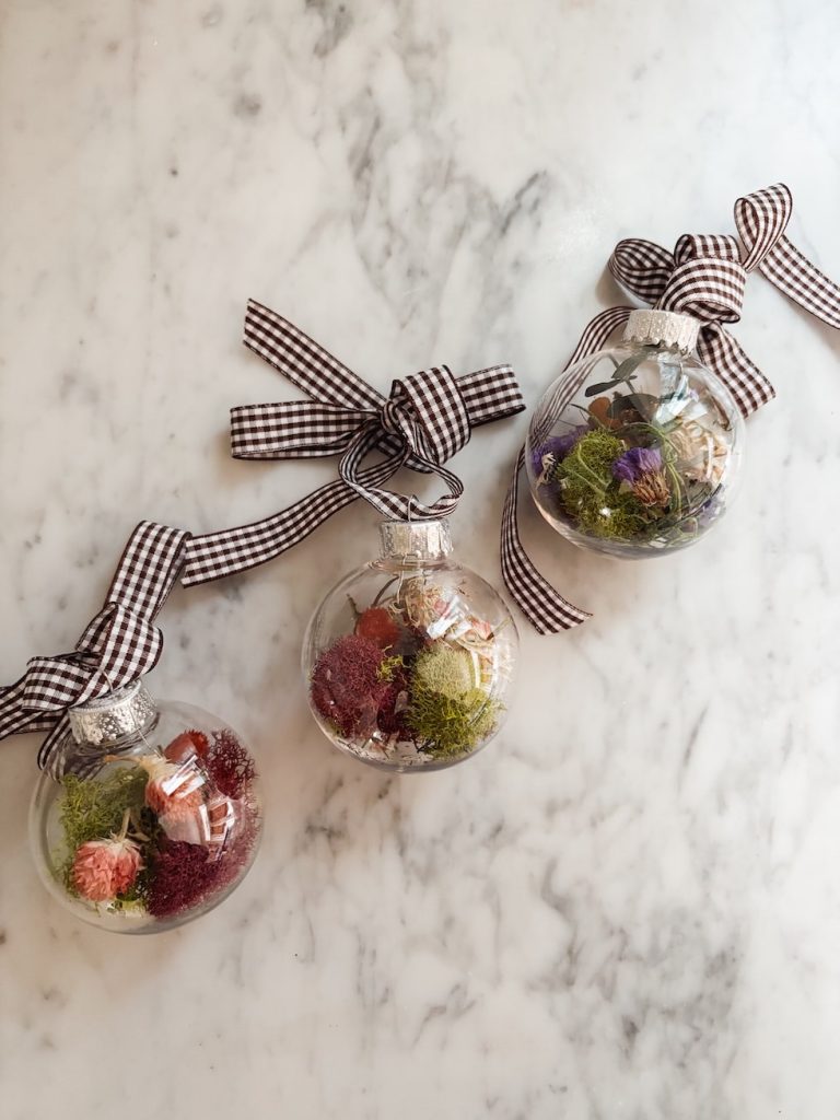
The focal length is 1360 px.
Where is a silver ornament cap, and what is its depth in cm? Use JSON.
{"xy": [113, 714], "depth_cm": 44.5}
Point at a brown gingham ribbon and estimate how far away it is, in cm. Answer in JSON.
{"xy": [347, 434], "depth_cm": 49.4}
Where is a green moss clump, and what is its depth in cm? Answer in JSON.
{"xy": [97, 807], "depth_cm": 42.8}
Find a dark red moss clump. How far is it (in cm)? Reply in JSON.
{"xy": [195, 872], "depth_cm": 43.1}
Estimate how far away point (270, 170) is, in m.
0.502
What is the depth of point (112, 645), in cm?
45.9
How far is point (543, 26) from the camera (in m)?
0.510
